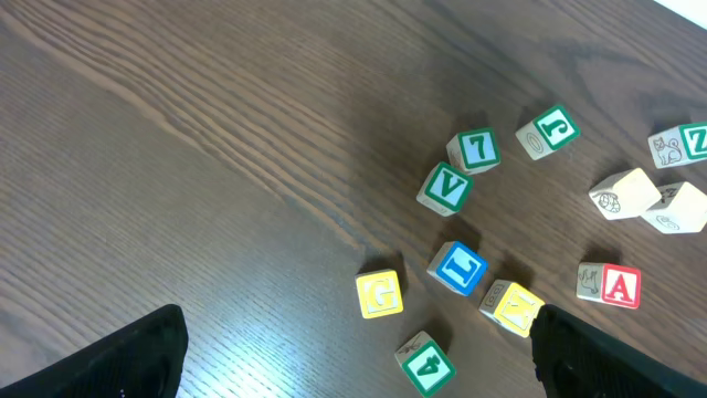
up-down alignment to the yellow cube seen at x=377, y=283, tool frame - Down by 0.10 meters.
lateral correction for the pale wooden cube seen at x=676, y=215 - Right.
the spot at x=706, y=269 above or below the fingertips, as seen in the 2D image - Above.
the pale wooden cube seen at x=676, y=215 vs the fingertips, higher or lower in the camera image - Higher.
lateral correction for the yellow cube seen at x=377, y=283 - Right.
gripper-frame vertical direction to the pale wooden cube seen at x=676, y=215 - Down.
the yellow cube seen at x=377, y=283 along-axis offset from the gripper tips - 0.14 meters.
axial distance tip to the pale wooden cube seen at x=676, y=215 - 0.18 meters.
